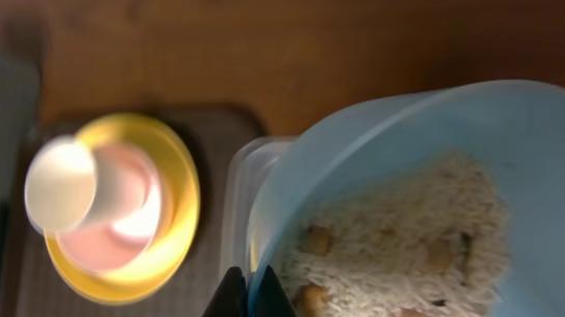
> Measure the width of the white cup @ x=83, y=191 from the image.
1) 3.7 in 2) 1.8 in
1)
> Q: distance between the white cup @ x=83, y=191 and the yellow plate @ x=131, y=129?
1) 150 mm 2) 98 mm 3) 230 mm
2)
